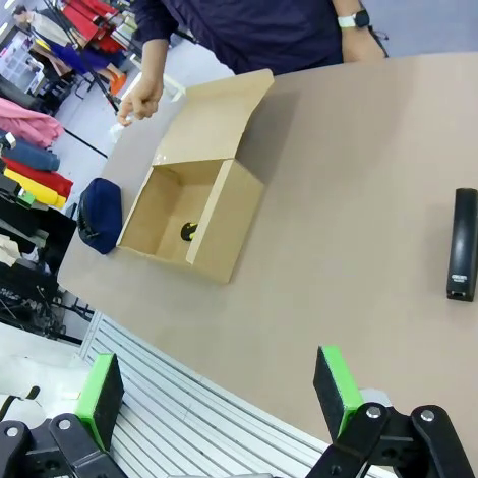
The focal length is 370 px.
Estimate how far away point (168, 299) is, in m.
0.680
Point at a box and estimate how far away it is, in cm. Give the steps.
Location: (196, 183)
Endpoints: (172, 264), (245, 74)
Span in the image = √((245 - 172)² + (264 - 74)²) = 204 px
True span ≈ 39.3 cm
Depth = focal length × true span / span in the image = 370 × 39.3 / 204 = 71.3 cm
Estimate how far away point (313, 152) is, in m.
0.569
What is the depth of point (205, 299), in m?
0.614
